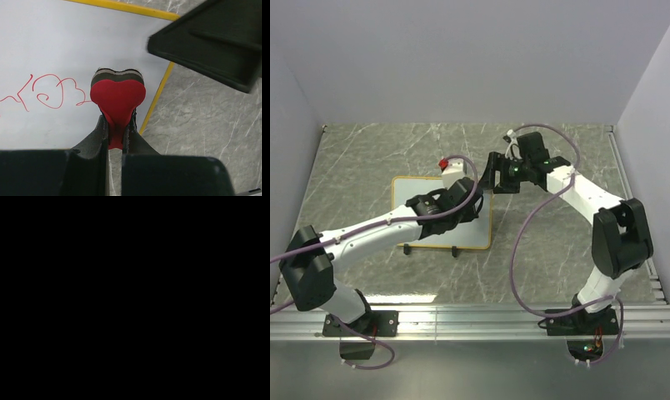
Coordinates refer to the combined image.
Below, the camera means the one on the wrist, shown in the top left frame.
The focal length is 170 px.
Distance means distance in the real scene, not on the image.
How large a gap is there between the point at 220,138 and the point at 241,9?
1.129ft

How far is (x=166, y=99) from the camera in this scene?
331 millimetres

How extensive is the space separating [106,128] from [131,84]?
0.034 m

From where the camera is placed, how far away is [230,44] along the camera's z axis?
0.342 feet

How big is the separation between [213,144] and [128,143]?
0.346 metres

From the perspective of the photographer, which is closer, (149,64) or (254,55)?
(254,55)

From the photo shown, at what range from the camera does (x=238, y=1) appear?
0.323 ft

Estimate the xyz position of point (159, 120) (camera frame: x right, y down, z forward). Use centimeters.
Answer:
(5.3, 4.3, 32.7)

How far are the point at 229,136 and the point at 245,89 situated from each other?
1.137ft

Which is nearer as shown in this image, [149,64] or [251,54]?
[251,54]

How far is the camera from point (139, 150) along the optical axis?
85 mm

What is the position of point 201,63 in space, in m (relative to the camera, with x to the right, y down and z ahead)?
(0.047, -0.023, 0.115)

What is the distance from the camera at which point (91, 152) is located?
0.247 ft

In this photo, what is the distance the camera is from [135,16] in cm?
14.9

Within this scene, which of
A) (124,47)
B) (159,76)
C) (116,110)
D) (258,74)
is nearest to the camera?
(258,74)

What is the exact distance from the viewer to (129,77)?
0.116 m

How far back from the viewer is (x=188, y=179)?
3.5cm
